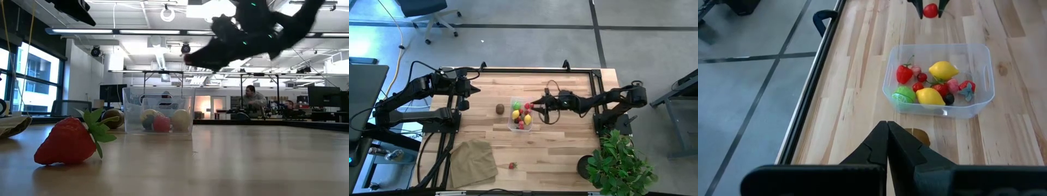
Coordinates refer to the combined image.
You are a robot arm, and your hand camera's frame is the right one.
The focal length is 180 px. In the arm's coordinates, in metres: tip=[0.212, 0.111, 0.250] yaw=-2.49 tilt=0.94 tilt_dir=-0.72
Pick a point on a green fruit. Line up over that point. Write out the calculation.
Green fruit: pixel (904, 93)
Where the gripper would land: (916, 183)
Offset right in the image ~ -0.002 m
Offset up in the image ~ 0.180 m
Image right, in the arm's axes = (cos(yaw), sin(yaw)) = (cos(-2.49), sin(-2.49)) = (-0.795, -0.606)
Image up, in the arm's axes = (-sin(yaw), cos(yaw)) = (0.606, -0.795)
Move = offset right * image right + offset up * image up = -0.002 * (-0.795, -0.606) + 0.180 * (0.606, -0.795) = (0.111, -0.142) m
Goal = tip + move = (0.212, 0.111) + (0.111, -0.142) = (0.323, -0.031) m
Length of the move = sqrt(0.111**2 + (-0.142)**2) = 0.180 m
Lined up before the move (within 0.02 m)? 0.180 >= 0.02, so no
